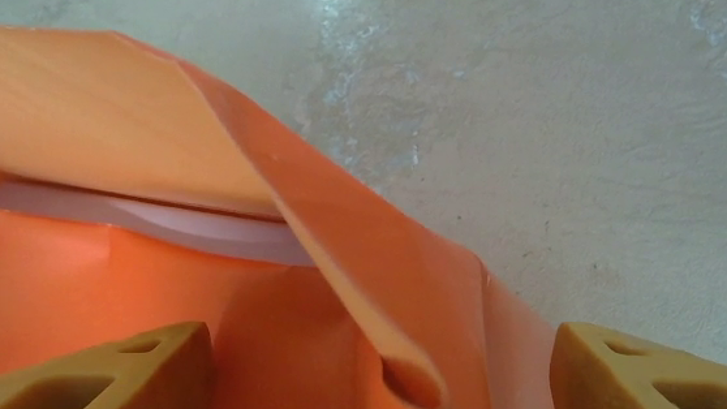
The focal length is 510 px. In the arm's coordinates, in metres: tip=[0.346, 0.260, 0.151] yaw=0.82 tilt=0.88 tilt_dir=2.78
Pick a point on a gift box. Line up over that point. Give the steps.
Gift box: at (162, 223)
Spot straight below the gripper: (522, 342)
Offset right in the image: about -0.049 m
Offset up in the image: about 0.026 m
Image right, in the arm's axes = (cos(yaw), sin(yaw)) = (cos(0.82), sin(0.82)) = (0.682, 0.731)
Image up, in the arm's axes = (-sin(yaw), cos(yaw)) = (-0.731, 0.682)
Move = offset right * image right + offset up * image up = -0.049 * (0.682, 0.731) + 0.026 * (-0.731, 0.682) = (-0.052, -0.018) m
New position = tip + move = (0.346, 0.260) + (-0.052, -0.018) = (0.294, 0.242) m
Distance to move = sqrt((-0.052)^2 + (-0.018)^2) = 0.055 m
Lined up to begin with (within 0.02 m)? 0.055 >= 0.02, so no
